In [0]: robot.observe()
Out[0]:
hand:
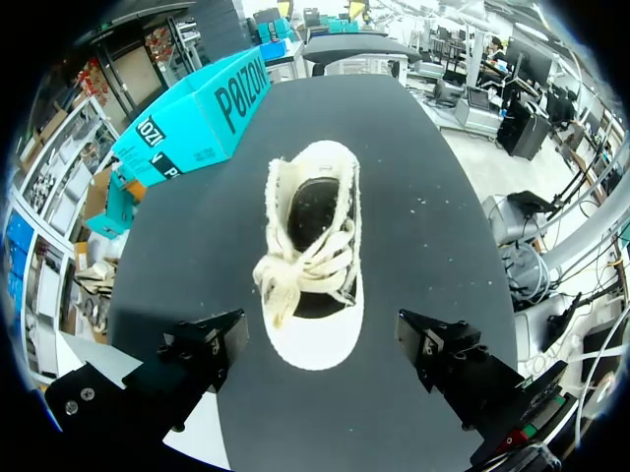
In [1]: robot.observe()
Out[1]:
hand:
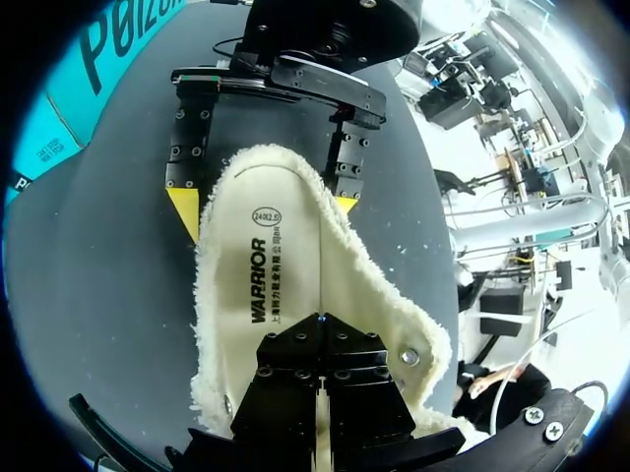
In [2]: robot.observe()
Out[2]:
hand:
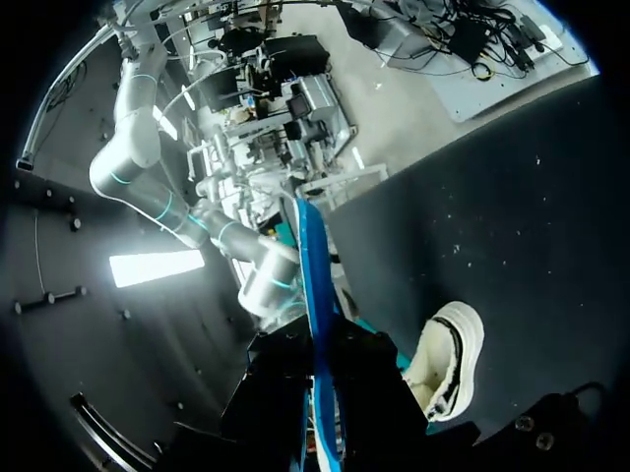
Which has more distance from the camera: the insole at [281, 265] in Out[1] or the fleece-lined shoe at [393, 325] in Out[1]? the insole
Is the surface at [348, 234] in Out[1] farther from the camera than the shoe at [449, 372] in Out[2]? no
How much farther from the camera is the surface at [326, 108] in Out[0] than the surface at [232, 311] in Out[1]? 0.286 m
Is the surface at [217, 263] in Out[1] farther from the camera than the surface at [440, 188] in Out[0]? no
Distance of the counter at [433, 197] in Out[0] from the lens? around 0.253 m
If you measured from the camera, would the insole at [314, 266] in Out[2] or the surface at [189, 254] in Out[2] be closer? the insole at [314, 266] in Out[2]
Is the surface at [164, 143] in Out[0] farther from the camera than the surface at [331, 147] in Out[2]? no
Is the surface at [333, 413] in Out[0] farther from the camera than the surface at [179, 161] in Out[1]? yes
